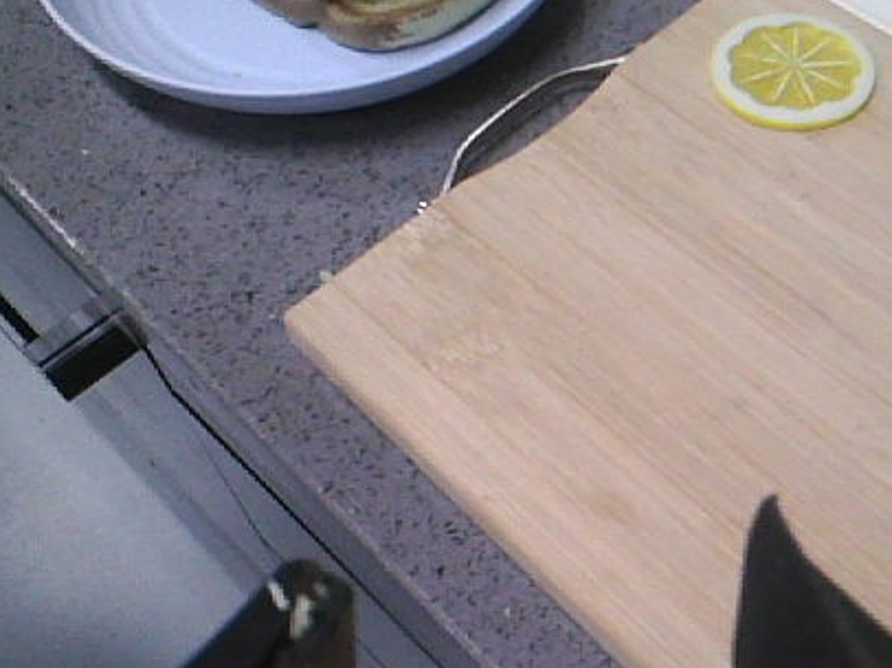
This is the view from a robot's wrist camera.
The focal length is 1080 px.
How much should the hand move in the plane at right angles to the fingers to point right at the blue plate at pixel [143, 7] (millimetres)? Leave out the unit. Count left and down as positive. 158, -40
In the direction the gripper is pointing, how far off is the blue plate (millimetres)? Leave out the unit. 365
